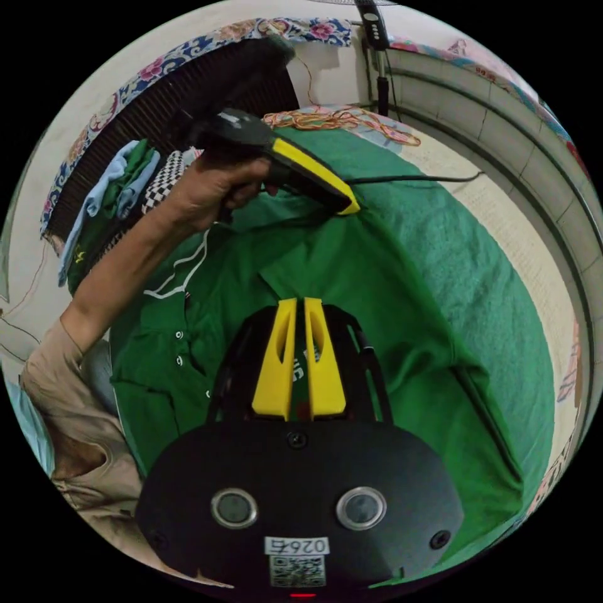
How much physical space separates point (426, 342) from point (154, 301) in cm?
55.8

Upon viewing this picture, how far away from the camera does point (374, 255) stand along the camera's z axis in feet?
0.791

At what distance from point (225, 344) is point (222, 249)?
183 millimetres

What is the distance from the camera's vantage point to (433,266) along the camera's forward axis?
0.222 meters

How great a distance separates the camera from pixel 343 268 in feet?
0.822

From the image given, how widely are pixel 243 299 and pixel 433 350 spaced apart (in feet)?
0.940

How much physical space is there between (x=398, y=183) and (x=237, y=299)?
380mm

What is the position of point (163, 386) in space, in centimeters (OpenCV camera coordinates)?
(-27.5, 16.5, 26.7)

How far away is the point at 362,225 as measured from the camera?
0.257 meters

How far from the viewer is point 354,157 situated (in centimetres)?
32.9

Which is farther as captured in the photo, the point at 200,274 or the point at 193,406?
the point at 200,274

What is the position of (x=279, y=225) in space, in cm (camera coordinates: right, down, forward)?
(-3.8, -14.7, 30.8)

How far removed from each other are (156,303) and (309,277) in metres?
0.386

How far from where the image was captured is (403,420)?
6.74 inches

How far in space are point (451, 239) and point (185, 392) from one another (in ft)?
1.748

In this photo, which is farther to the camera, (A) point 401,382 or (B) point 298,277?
(B) point 298,277

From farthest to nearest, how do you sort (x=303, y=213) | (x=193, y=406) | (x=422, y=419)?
(x=303, y=213)
(x=193, y=406)
(x=422, y=419)

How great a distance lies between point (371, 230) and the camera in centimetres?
25.0

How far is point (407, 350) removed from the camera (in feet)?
0.640

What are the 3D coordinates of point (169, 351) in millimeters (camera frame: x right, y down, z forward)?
(-259, 93, 286)

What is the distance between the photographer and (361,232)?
0.255 meters

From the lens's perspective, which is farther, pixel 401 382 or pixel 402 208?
pixel 402 208

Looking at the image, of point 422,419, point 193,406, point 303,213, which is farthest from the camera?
point 303,213
